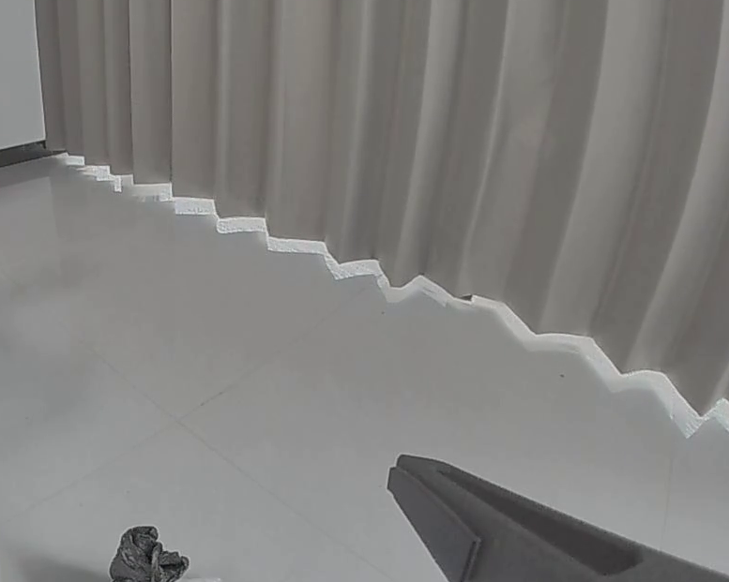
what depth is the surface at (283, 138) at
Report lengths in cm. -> 131.4 cm
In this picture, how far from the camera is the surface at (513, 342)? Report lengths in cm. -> 121.4 cm
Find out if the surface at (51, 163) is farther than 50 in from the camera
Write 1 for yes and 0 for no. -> 1
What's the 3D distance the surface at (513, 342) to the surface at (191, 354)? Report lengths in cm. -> 74.6 cm
